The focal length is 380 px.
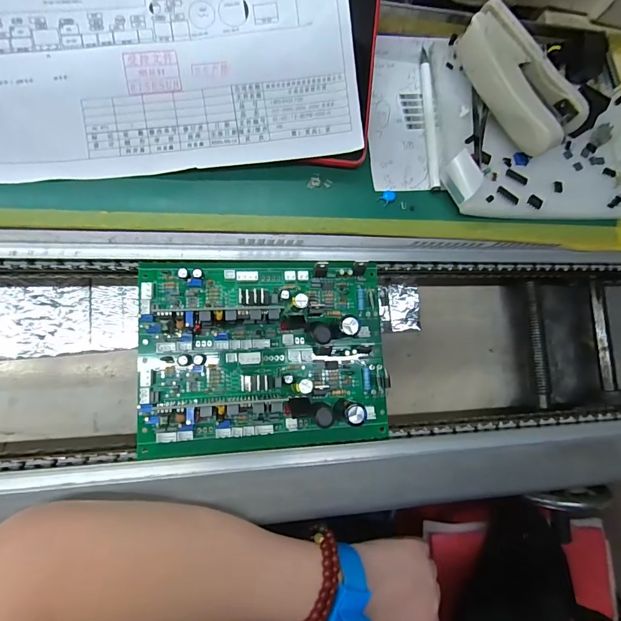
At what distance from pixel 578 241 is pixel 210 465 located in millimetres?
341

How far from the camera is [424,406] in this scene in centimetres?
40.9

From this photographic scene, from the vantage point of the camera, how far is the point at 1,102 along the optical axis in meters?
0.255

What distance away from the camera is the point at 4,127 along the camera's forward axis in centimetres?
25.5

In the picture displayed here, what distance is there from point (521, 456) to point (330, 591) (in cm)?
17.5

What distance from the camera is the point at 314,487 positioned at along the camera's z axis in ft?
0.856

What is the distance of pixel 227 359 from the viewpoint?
0.885 ft

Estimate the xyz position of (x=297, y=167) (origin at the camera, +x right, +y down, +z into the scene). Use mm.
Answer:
(-10, -110, 288)

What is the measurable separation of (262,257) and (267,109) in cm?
10.8

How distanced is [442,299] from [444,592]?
0.436m

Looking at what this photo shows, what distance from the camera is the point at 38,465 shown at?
24.6 centimetres

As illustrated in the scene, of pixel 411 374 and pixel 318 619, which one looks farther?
pixel 411 374

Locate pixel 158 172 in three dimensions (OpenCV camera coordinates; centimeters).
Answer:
(-10.9, -9.8, 26.8)

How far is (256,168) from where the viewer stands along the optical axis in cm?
28.0

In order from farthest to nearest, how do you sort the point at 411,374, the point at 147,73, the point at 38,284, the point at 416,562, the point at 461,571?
the point at 461,571
the point at 411,374
the point at 38,284
the point at 416,562
the point at 147,73

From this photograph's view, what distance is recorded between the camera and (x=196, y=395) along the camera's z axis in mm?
265

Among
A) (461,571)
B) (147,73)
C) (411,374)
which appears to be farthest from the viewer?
(461,571)

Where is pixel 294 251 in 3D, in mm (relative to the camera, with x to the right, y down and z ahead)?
(-12, -46, 291)

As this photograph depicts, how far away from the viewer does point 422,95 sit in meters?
0.321

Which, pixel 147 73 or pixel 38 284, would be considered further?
pixel 38 284

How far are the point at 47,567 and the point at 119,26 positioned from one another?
33.2 centimetres

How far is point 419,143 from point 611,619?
2.459 ft
